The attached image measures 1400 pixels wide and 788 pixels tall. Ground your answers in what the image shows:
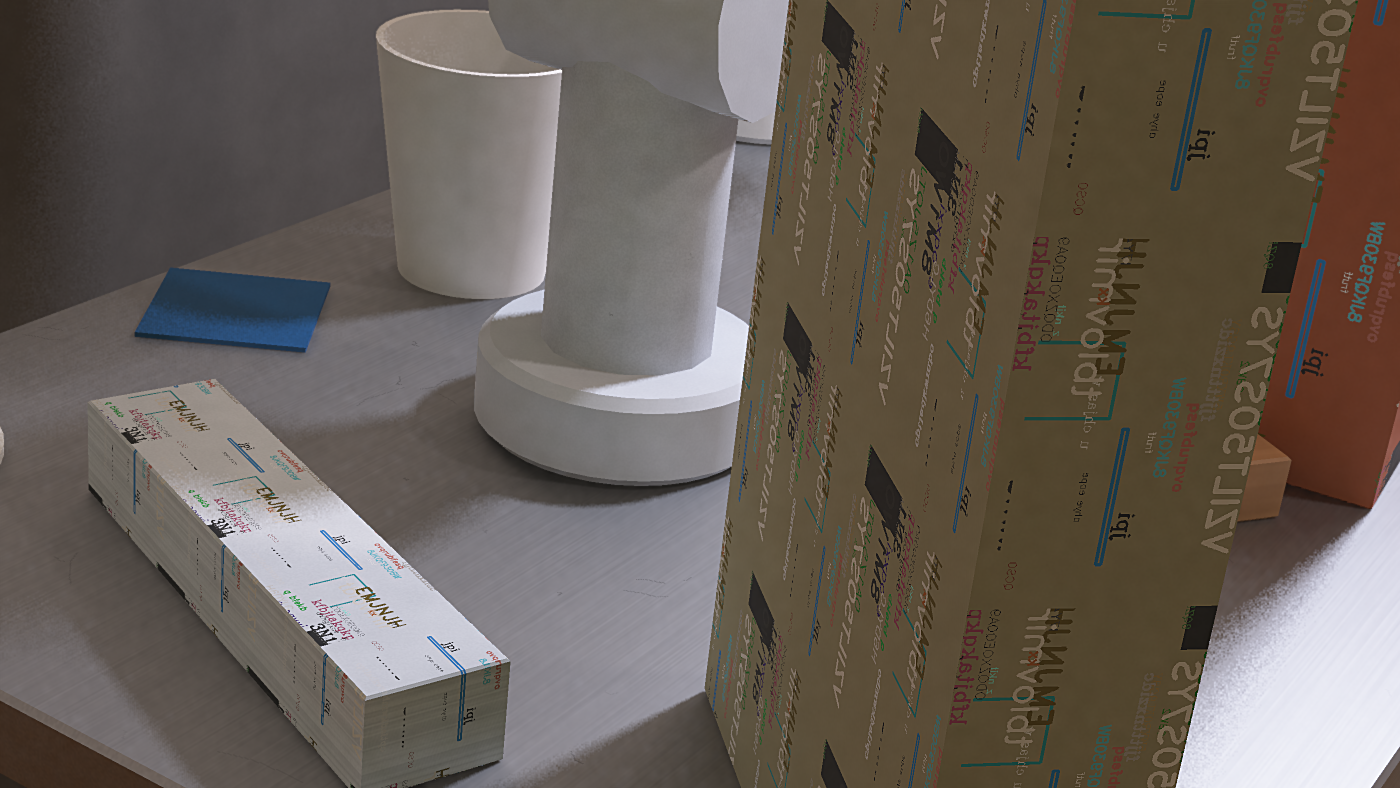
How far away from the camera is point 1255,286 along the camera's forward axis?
45.4 centimetres

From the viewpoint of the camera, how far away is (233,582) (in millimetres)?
686

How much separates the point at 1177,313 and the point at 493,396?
16.41 inches

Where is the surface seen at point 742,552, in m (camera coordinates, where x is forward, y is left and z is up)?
(0.661, -0.012, -0.046)

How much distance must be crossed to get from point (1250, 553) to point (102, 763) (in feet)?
1.352

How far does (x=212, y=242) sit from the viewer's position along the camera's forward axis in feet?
4.820

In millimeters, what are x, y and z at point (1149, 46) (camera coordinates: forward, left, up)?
(426, -84, 65)

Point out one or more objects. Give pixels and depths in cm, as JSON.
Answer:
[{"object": "box", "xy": [299, 588], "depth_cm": 67.0}]

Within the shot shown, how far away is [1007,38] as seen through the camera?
453 millimetres

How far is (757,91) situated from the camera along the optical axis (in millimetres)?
784

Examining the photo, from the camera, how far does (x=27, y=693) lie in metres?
0.668

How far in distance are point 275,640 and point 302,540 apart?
40mm

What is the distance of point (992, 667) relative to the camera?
0.482 m

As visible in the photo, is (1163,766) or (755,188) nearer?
(1163,766)

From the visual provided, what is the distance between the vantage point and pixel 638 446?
32.03 inches

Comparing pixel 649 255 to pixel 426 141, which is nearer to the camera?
pixel 649 255

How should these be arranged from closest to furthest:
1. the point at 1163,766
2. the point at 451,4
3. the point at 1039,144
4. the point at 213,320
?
the point at 1039,144, the point at 1163,766, the point at 213,320, the point at 451,4

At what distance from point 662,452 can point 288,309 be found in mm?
197
